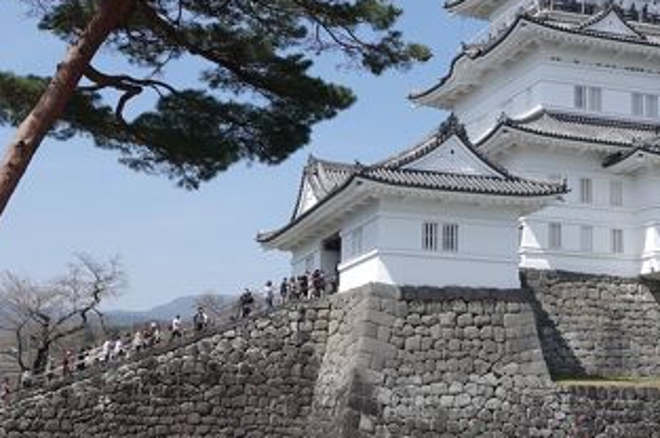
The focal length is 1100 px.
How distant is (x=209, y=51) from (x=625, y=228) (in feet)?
65.6

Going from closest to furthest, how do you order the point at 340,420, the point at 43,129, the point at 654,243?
1. the point at 43,129
2. the point at 340,420
3. the point at 654,243

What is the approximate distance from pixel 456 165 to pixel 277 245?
31.0 feet

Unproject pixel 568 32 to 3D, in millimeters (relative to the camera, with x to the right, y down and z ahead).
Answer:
(8276, -6473, 37430)

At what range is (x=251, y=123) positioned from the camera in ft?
70.0

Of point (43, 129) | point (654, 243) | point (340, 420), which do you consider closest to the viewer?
point (43, 129)

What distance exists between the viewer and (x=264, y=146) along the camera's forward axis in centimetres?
2159

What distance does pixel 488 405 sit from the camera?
28996 millimetres

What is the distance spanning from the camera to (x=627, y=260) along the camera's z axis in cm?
3616

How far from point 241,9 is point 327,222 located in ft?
45.1

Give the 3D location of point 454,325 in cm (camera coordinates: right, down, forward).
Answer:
(334, 284, 2960)

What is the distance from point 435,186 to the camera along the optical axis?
29.3 m

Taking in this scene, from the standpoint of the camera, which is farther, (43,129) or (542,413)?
(542,413)

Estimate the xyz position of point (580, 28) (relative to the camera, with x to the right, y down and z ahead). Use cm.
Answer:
(878, -667, 3765)

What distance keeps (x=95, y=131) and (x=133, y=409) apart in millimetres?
9773

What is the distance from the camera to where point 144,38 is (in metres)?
21.5

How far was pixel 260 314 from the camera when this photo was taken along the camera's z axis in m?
30.9

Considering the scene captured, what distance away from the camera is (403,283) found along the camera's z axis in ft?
97.0

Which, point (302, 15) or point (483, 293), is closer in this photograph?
point (302, 15)

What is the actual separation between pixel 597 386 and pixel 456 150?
24.9ft

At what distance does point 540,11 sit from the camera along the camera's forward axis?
1572 inches

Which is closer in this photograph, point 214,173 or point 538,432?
point 214,173

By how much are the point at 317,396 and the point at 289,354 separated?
138 centimetres
